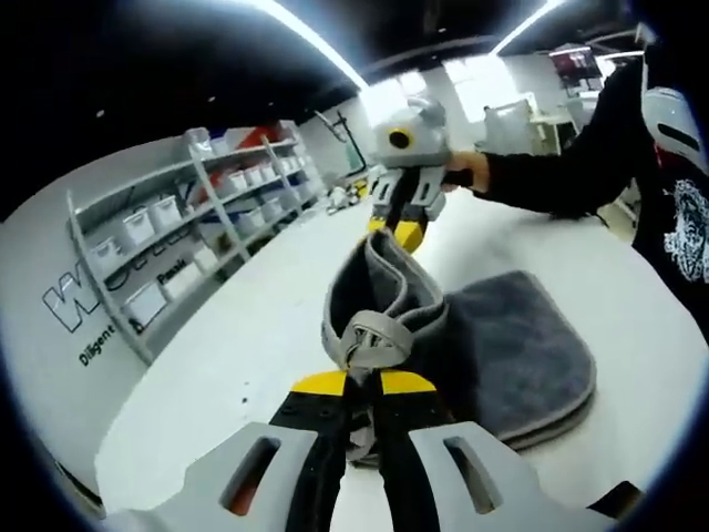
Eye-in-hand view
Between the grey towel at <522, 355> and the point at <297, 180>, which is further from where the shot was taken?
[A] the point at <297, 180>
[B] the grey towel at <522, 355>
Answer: A
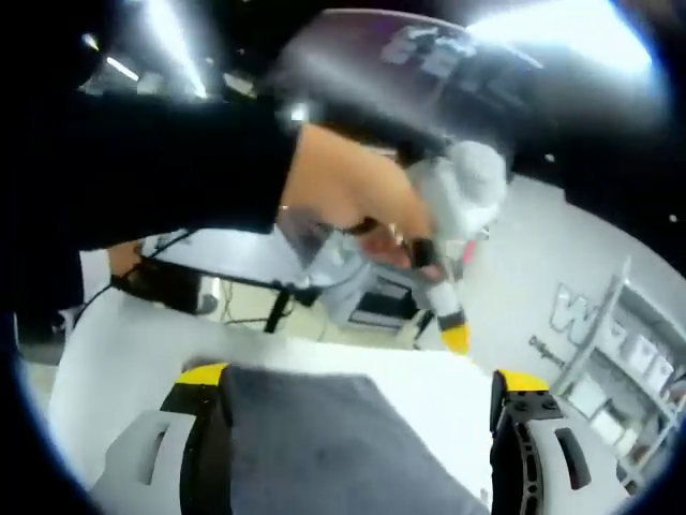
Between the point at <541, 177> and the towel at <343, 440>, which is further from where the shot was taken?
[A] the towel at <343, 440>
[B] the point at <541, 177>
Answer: B
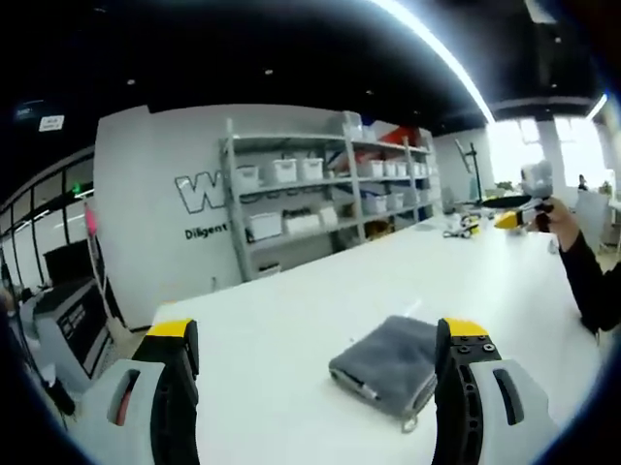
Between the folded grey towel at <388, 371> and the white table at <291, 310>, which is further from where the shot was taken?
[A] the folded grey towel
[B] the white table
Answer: B
